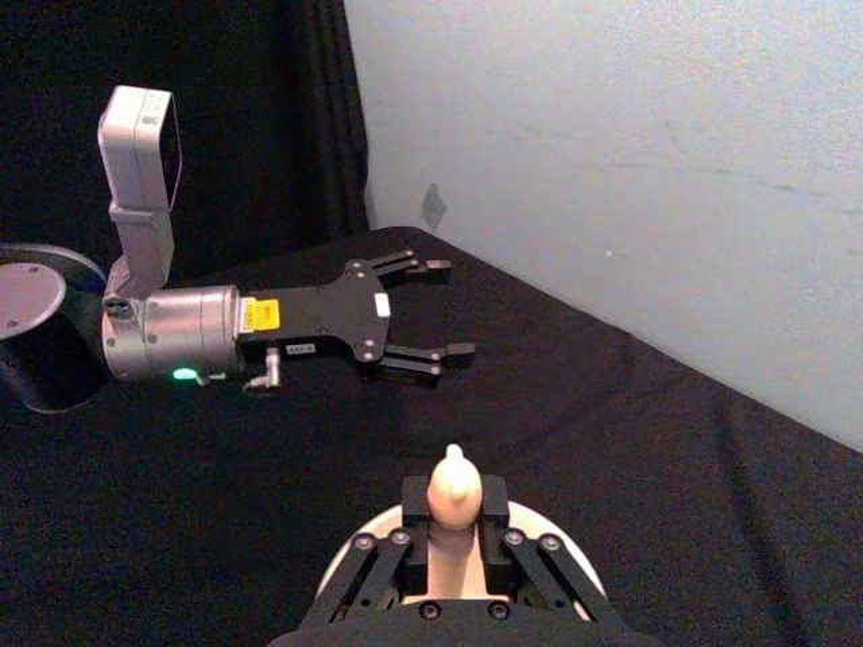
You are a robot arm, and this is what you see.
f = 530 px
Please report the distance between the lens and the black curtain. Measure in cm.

About 85.4 centimetres

